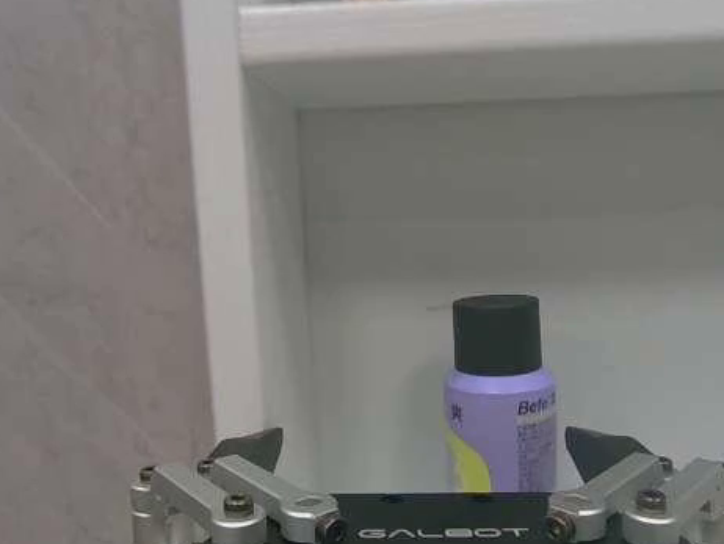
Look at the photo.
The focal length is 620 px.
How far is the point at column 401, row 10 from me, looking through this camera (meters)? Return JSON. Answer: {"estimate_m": 0.195}
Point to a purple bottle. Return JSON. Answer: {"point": [499, 402]}
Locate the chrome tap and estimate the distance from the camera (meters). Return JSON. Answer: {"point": null, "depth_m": null}
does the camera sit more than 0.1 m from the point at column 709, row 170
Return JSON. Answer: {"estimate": true}
